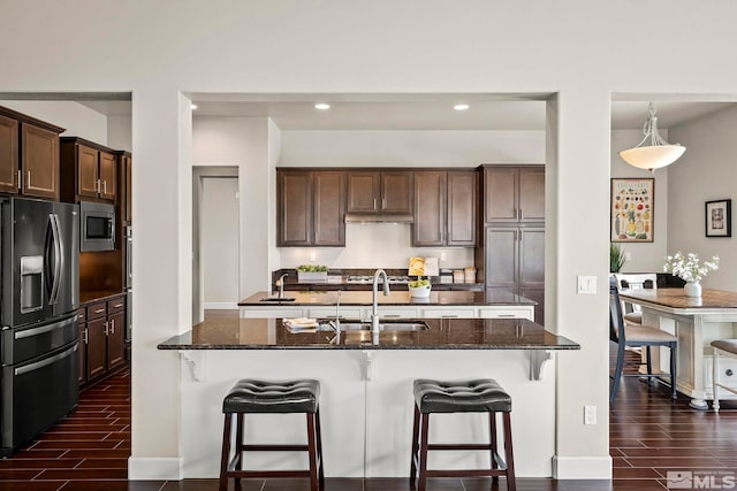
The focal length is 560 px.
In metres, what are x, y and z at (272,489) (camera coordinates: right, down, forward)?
(-0.53, 1.36, 3.12)

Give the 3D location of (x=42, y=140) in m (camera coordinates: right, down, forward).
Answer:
(-2.54, -0.81, 4.37)

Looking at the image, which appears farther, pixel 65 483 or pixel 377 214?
pixel 377 214

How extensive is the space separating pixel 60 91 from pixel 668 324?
17.5ft

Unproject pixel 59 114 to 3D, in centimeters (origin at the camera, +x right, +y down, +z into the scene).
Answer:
(-307, -131, 559)

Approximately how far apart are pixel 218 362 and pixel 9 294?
1.45m

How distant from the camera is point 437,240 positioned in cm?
685

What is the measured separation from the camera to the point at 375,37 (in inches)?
129

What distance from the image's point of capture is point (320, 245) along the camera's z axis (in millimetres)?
6859

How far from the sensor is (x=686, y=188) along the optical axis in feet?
23.3

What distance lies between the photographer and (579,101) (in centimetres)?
329

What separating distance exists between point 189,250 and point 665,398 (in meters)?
4.16

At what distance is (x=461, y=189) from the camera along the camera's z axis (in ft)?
22.3

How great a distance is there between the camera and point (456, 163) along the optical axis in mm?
7109

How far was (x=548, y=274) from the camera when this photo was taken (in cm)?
341

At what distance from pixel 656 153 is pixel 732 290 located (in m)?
2.39

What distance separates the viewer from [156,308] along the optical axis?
327 centimetres

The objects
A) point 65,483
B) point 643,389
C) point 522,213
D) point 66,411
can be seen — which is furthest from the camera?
point 522,213

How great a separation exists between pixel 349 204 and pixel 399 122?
113 centimetres

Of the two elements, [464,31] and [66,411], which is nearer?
[464,31]

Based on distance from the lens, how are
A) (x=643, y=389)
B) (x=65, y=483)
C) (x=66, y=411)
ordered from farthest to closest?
1. (x=643, y=389)
2. (x=66, y=411)
3. (x=65, y=483)

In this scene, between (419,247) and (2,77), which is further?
(419,247)

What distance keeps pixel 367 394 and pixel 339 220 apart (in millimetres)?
3765
